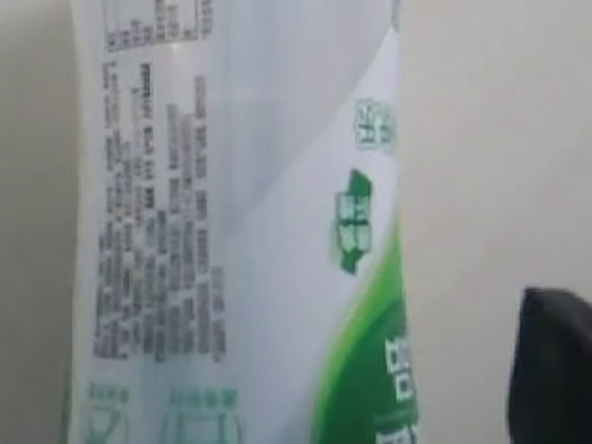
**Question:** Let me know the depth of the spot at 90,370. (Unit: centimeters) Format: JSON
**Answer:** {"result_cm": 15.5}

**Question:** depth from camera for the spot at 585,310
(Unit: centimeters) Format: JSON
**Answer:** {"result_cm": 11.4}

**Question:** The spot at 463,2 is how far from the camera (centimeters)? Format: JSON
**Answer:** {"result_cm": 20.7}

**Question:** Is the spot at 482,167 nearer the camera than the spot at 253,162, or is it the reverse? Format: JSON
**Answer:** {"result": "spot at 253,162"}

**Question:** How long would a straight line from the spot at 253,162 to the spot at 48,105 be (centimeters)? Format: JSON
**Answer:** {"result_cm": 8.3}

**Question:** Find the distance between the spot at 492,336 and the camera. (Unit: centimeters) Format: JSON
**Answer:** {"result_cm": 20.4}

